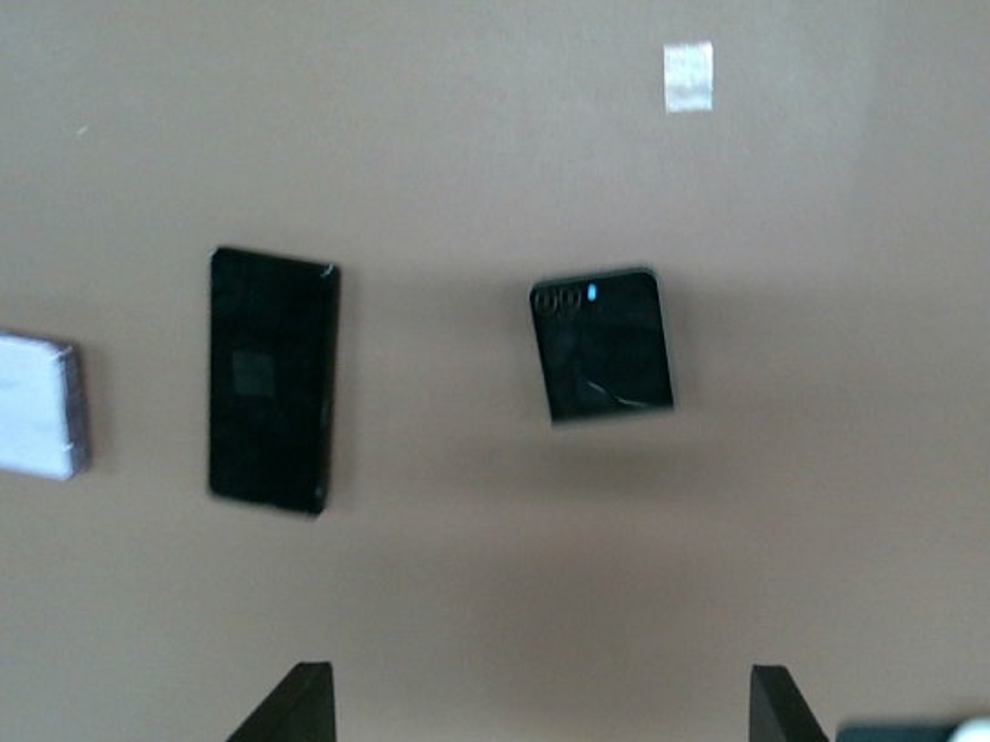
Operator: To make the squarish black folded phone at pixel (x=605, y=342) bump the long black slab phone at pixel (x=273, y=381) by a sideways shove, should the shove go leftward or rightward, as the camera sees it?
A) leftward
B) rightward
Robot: A) leftward
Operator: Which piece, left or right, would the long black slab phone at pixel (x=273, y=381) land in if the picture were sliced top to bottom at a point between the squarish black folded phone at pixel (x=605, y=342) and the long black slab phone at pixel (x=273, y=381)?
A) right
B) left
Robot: B) left
